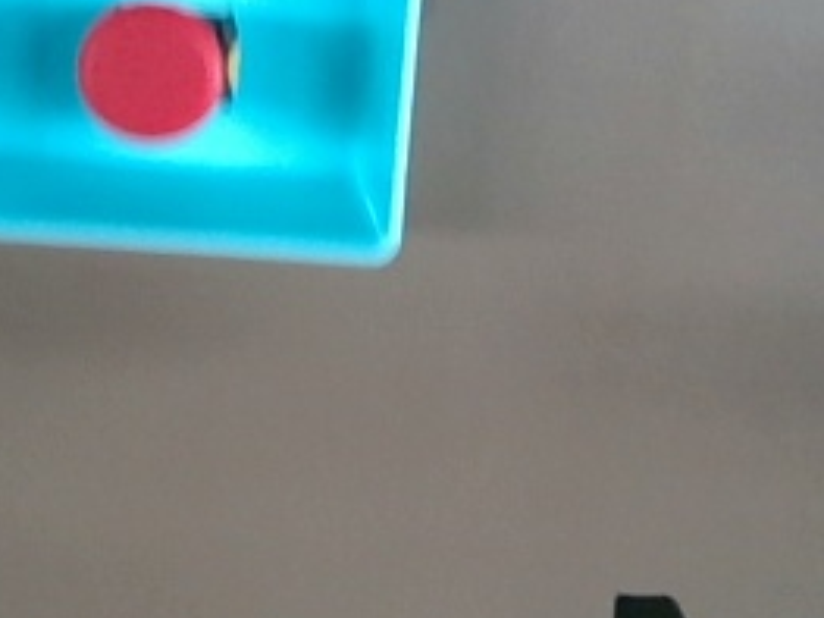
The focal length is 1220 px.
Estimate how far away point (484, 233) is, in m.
0.412
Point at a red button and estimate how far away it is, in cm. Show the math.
Pixel: (151, 61)
Edge pixels: (79, 72), (227, 72)
Size in the image = 227 − 79 = 148 px
True size ≈ 3.8 cm
Depth = focal length × true size ÷ size in the image = 1220 × 3.8 ÷ 148 = 31.3 cm
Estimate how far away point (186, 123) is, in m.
0.321
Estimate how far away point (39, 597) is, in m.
0.431
